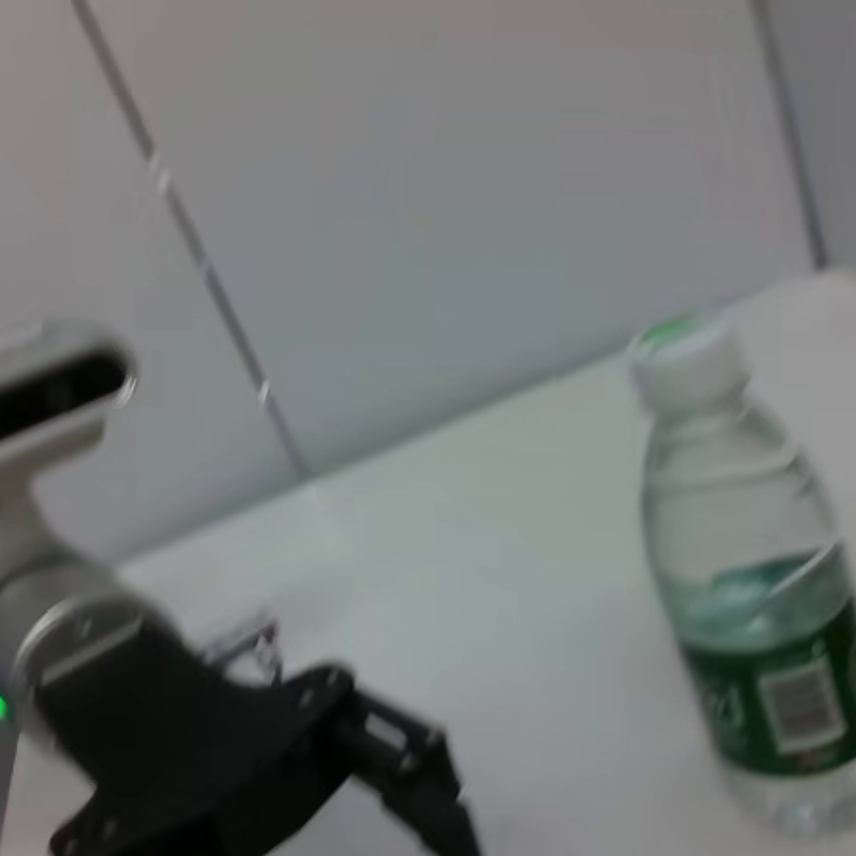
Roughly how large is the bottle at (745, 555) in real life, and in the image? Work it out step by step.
Real size ≈ 17.8 cm
Edges: (665, 322), (841, 829)
Size in pixels = √((841 - 665)² + (829 - 322)²) = 537 px
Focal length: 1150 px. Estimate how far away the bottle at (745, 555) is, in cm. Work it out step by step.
Distance from the camera = focal length × real size / size in pixels = 1150 × 17.8 / 537 = 38.1 cm
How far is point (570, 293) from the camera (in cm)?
81.6
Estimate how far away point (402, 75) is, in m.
0.737
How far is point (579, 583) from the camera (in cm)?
57.9
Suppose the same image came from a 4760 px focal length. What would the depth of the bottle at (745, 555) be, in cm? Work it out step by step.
Distance from the camera = focal length × real size / size in pixels = 4760 × 17.8 / 537 = 157.8 cm
